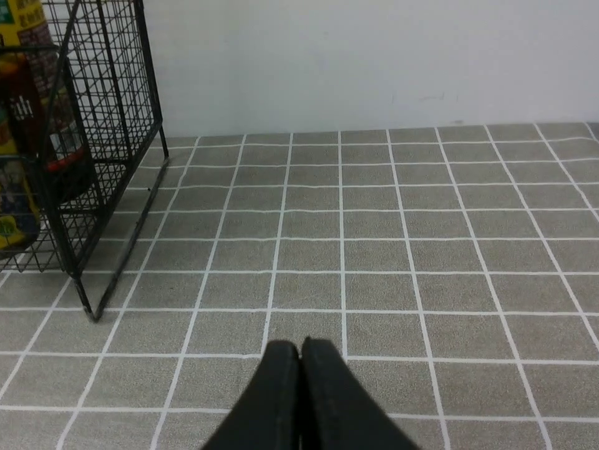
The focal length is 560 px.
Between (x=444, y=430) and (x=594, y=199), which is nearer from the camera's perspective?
(x=444, y=430)

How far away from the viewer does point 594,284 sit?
14.97 inches

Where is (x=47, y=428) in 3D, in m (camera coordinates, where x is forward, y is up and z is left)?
(0.298, -0.109, 0.135)

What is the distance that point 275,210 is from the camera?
46.9 centimetres

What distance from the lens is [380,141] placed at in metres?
0.567

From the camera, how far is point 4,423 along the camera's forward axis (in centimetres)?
30.1

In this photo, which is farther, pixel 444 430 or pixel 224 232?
pixel 224 232

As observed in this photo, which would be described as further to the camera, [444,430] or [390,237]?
[390,237]

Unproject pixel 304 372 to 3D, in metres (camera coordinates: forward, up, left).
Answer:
(0.099, -0.026, -0.001)

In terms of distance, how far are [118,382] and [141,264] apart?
11.3 cm

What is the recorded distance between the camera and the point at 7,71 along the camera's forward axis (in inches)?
13.72

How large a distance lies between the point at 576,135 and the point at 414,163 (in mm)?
165

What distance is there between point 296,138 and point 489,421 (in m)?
0.360

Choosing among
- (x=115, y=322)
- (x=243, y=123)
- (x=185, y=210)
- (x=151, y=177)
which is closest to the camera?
(x=115, y=322)

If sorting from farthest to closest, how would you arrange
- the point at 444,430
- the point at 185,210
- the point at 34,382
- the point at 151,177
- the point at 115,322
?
the point at 151,177 → the point at 185,210 → the point at 115,322 → the point at 34,382 → the point at 444,430

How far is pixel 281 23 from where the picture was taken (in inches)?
21.08

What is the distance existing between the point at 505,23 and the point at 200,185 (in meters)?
0.317

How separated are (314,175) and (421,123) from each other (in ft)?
0.480

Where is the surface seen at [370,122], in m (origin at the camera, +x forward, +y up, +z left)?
(0.592, 0.106, -0.073)

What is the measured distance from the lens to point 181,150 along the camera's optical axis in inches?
22.54

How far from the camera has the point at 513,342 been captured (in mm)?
340

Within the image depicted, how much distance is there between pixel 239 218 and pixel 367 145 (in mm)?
171

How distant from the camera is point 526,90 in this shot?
57.1 cm
